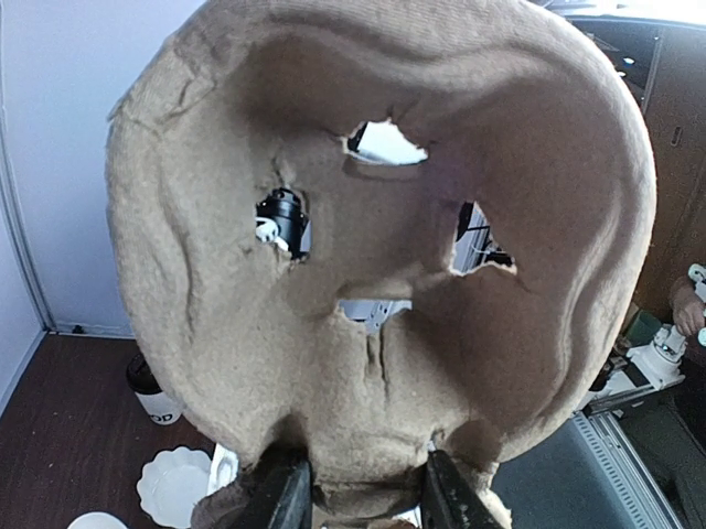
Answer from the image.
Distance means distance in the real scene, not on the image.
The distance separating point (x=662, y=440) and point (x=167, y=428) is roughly 1051 mm.
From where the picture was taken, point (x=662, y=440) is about 618 mm away.
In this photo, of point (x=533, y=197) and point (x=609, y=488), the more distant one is point (x=609, y=488).
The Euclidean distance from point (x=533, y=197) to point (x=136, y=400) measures 719 mm.
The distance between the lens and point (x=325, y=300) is 101 mm.
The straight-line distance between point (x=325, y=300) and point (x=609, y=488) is 753 mm.
